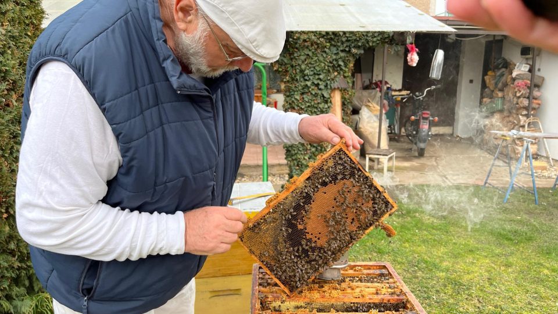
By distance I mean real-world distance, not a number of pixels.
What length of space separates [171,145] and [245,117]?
1.93ft

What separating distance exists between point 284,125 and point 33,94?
1279 mm

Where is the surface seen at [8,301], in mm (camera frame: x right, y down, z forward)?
(-1956, 1044, 3100)

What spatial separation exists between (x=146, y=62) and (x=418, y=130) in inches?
393

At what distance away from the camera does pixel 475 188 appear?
767cm

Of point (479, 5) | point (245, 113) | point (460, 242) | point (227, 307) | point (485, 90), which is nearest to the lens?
point (479, 5)

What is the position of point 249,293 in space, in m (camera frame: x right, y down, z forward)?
(-0.22, 1.03, 3.23)

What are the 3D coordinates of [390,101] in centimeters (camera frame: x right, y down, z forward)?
(292, -145, 1120)

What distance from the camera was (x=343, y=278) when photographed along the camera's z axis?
252 centimetres

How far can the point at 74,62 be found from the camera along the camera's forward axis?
1.41 metres

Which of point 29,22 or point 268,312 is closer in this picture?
point 268,312

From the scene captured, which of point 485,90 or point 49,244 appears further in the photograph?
point 485,90

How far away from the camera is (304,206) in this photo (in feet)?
7.53

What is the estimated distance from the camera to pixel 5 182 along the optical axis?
9.79 feet

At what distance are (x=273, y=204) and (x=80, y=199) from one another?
98cm

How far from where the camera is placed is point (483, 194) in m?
7.37

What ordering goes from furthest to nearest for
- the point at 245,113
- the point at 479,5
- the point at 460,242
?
the point at 460,242 > the point at 245,113 > the point at 479,5

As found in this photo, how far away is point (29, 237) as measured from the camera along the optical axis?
1504 mm

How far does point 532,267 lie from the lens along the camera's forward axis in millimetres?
5039

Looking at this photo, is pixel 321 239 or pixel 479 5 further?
pixel 321 239

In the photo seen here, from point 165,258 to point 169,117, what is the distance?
1.94 ft

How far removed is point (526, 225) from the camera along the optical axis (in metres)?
6.12

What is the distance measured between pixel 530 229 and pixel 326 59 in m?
3.82
